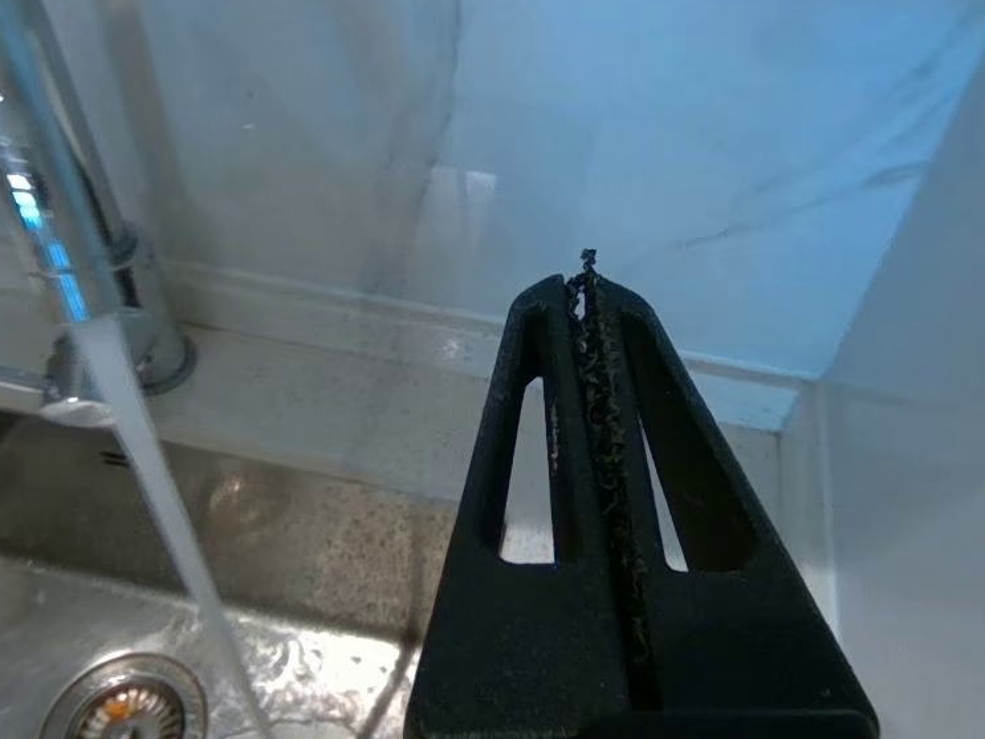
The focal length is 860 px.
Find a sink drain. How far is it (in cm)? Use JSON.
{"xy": [126, 722], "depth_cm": 59.2}
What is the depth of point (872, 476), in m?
0.420
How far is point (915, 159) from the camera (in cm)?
38.6
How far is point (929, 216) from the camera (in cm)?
40.0
